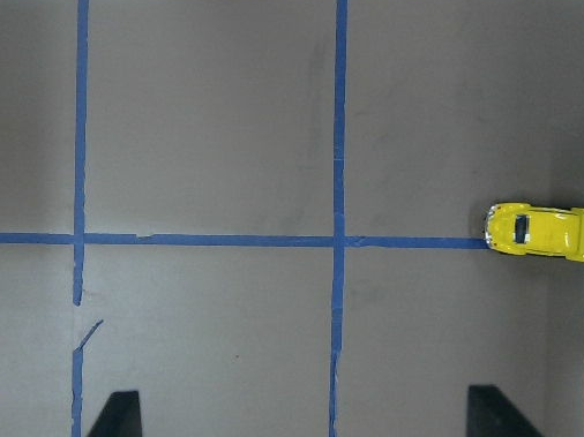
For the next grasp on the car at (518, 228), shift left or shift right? right
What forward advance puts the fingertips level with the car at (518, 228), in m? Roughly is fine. about 0.31 m
